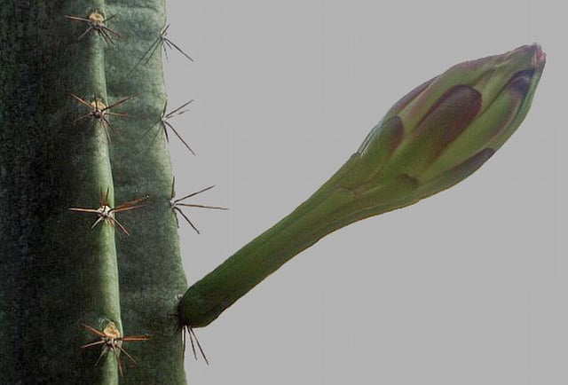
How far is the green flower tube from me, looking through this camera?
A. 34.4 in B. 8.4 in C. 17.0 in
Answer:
C
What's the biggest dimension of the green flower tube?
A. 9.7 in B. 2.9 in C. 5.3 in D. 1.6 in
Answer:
C
